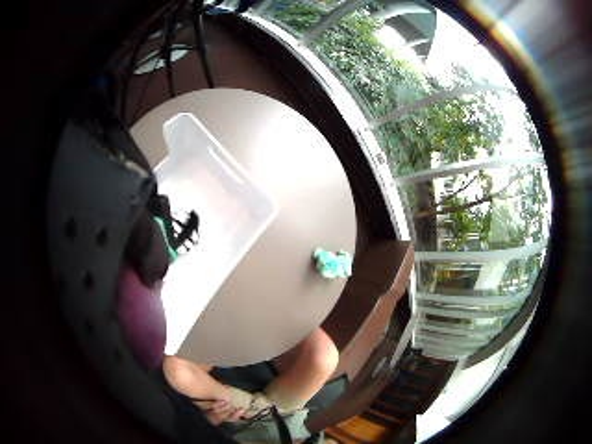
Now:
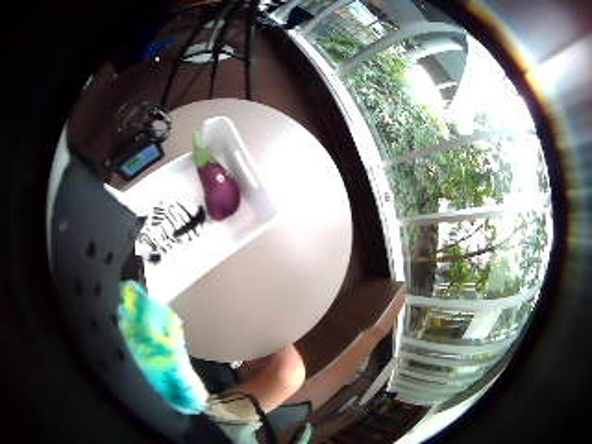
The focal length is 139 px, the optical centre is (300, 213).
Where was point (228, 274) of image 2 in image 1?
[239, 279]
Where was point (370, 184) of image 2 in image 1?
[361, 147]
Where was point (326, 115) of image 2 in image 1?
[300, 85]
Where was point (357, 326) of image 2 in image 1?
[374, 294]
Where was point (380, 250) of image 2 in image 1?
[382, 214]
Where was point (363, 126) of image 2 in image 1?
[342, 90]
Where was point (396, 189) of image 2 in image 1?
[386, 148]
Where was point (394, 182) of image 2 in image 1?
[384, 141]
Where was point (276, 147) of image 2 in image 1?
[254, 129]
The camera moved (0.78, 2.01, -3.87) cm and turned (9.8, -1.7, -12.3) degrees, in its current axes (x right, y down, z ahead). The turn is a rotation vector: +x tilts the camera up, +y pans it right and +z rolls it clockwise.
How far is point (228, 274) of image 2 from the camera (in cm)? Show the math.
Same point in image 1: (239, 279)
Lens distortion: too large to triangulate
Estimated depth ≈ 34.5 cm
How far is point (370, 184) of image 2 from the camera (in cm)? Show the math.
Same point in image 1: (361, 147)
Lens distortion: too large to triangulate
Estimated depth ≈ 122.0 cm
